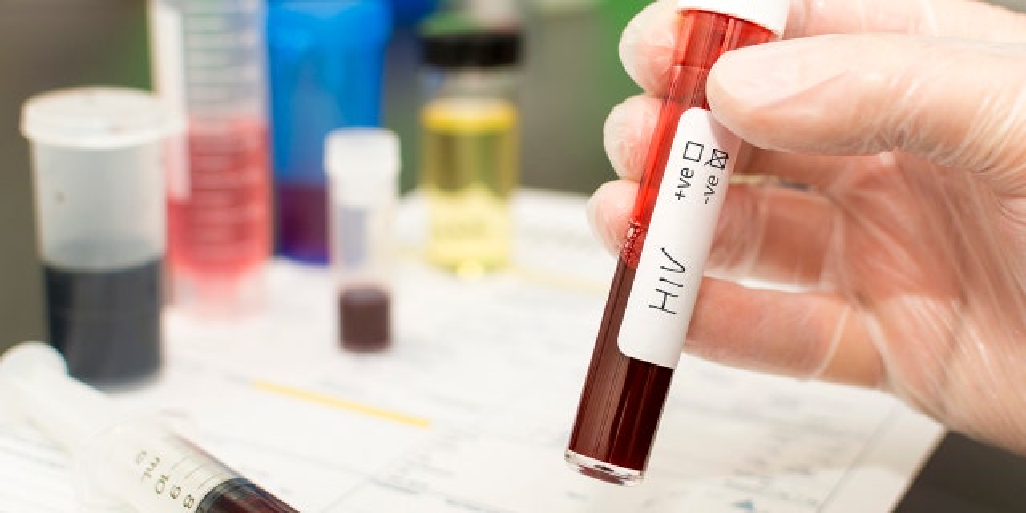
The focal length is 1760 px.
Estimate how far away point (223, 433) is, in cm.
38.9
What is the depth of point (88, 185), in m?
0.40
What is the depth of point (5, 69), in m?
0.44
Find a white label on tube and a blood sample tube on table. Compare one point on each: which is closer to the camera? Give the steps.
White label on tube: pixel (678, 241), depth ≈ 33.0 cm
Blood sample tube on table: pixel (363, 231), depth ≈ 44.4 cm
Depths: 33.0 < 44.4
Closer: white label on tube
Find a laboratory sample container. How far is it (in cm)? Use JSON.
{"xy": [101, 225], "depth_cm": 40.1}
